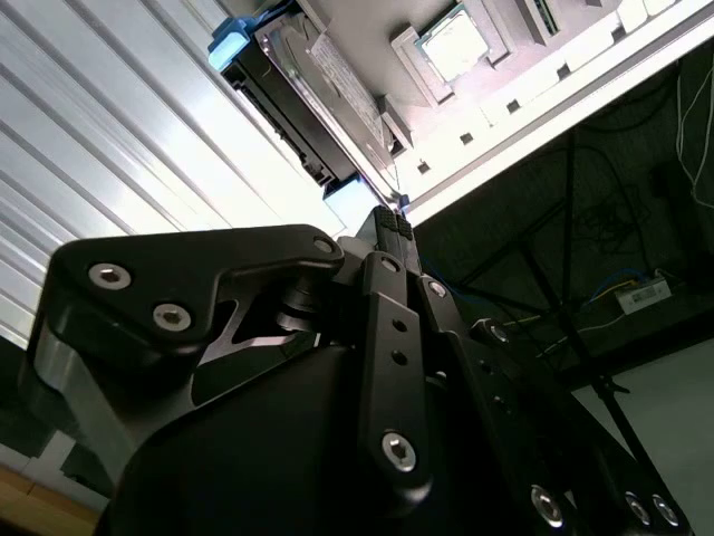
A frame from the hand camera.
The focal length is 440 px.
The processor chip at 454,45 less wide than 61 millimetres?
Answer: Yep
